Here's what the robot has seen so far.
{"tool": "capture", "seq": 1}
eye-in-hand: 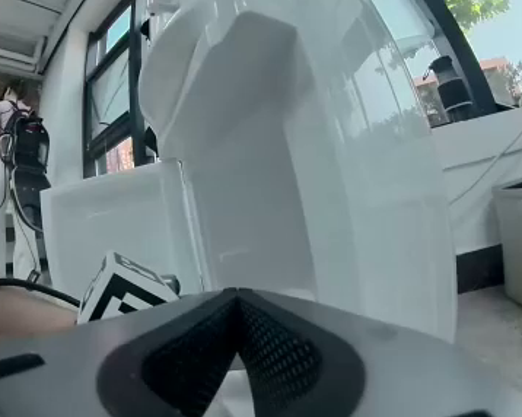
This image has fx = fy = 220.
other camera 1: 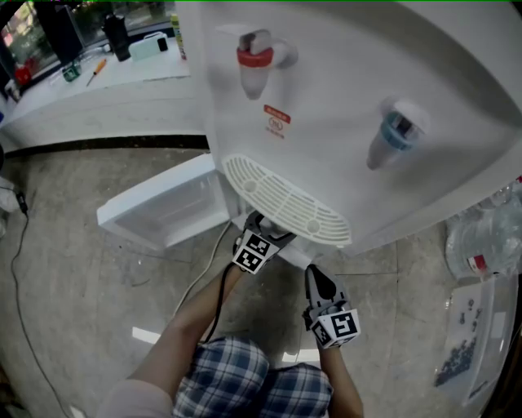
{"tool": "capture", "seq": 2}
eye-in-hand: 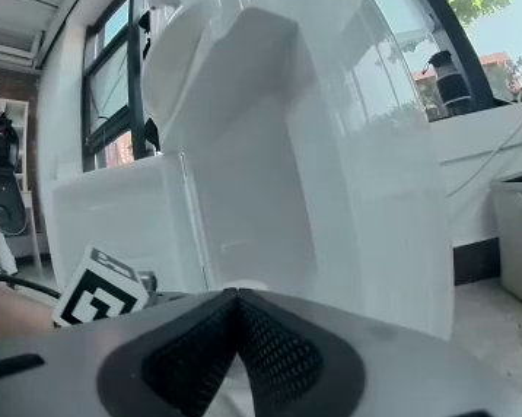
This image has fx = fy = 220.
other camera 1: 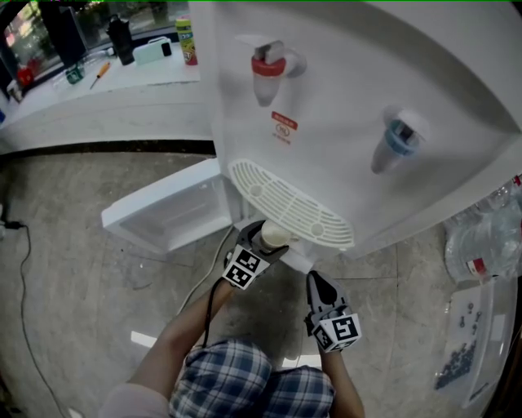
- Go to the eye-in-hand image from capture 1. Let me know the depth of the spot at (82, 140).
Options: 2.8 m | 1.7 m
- 1.7 m
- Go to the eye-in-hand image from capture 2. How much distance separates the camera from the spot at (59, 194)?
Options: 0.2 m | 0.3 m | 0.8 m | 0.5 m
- 0.3 m
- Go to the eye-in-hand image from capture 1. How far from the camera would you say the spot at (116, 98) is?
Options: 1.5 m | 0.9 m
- 1.5 m
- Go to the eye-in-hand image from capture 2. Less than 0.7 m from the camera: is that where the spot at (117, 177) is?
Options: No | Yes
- Yes
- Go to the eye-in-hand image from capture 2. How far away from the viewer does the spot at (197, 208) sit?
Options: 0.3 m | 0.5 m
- 0.3 m
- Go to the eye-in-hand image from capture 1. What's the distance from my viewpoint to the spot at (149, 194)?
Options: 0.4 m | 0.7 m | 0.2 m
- 0.4 m
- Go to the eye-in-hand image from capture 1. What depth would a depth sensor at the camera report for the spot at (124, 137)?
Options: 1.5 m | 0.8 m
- 1.5 m
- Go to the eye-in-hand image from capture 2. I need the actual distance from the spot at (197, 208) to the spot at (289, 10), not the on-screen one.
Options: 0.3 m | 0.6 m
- 0.3 m
